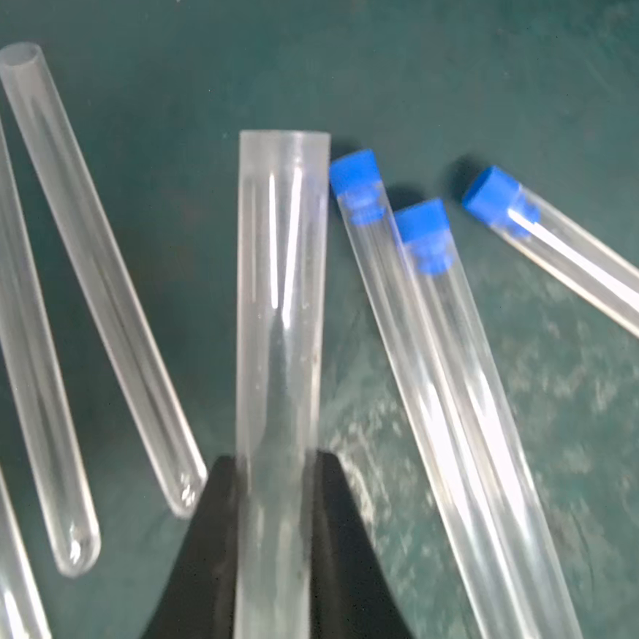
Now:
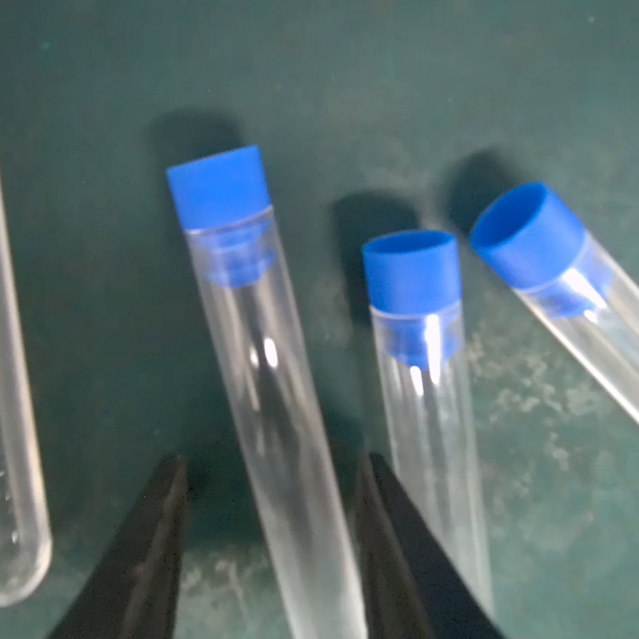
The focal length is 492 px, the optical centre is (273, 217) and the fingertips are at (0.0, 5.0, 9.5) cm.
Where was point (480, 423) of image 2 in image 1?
[490, 311]
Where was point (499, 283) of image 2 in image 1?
[479, 223]
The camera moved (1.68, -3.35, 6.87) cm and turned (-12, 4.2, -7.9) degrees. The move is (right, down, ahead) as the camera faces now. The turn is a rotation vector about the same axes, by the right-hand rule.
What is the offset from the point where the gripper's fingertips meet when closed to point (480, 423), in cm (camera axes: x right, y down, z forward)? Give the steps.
In image 1: (490, 311)
Lens distortion: small
Corrected for the turn = (490, 311) rotated by (12, -4.2, 7.9) degrees = (437, 231)
Disparity in y = 231 - 423 = -192 px
Pixels from centre = 231 - 217 = 14 px
Depth = (focal length * move down - pixels from centre * move ahead) / disparity = (492 * (-3.35) - 14 * 6.87) / (-192) = (-1648.2 - 96.18) / (-192) = -1744.38 / (-192) = 9.1 cm
Right of the camera ~ 3.8 cm
Down from the camera ~ 3.6 cm
Offset = (right, down, depth) - fingertips = (3.8, 3.6, 9.1) - (0.0, 5.0, 9.5) = (3.8, -1.4, -0.4) cm
Would the fingertips close on that exact spot? maybe
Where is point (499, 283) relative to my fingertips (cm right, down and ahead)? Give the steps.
In image 1: (479, 223)
Lens distortion: small
Corrected for the turn = (479, 223) rotated by (12, -4.2, 7.9) degrees = (445, 146)
Disparity in y = 146 - 283 = -137 px
Pixels from centre = 146 - 217 = -71 px
Depth = (focal length * move down - pixels from centre * move ahead) / disparity = (492 * (-3.35) - (-71) * 6.87) / (-137) = (-1648.2 - (-487.77)) / (-137) = -1160.43 / (-137) = 8.5 cm
Right of the camera = (x - centre x) * depth / focal length = (499 - 273) * 8.5 / 492 = 3.9 cm
Down from the camera = (y - centre y) * depth / focal length = (283 - 217) * 8.5 / 492 = 1.1 cm
Offset = (right, down, depth) - fingertips = (3.9, 1.1, 8.5) - (0.0, 5.0, 9.5) = (3.9, -3.9, -1.0) cm
Would the fingertips close on that exact spot? no
